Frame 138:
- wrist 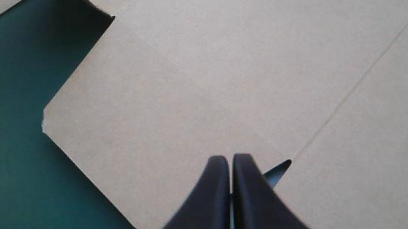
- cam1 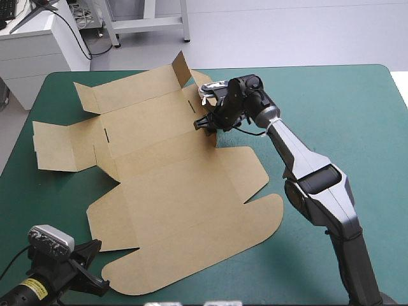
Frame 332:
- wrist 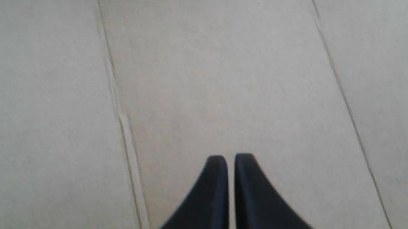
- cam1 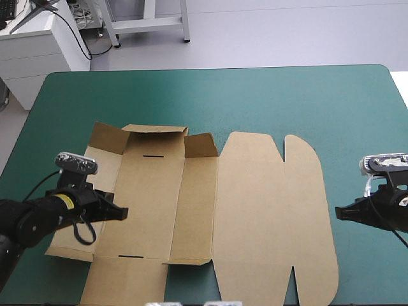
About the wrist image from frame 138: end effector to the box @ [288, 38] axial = 23 centimetres
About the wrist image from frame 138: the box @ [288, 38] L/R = right
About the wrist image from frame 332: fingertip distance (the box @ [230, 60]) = 20 centimetres
